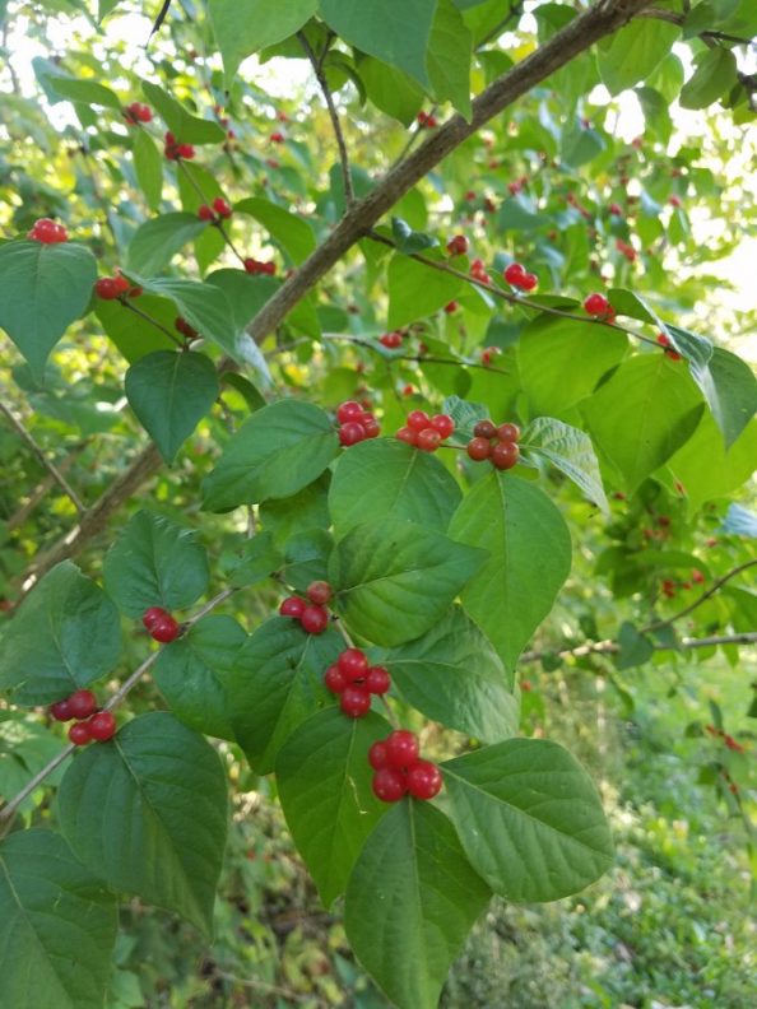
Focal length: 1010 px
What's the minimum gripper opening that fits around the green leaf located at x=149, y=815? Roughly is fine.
36mm.
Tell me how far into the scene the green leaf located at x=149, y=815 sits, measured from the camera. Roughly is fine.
216mm.
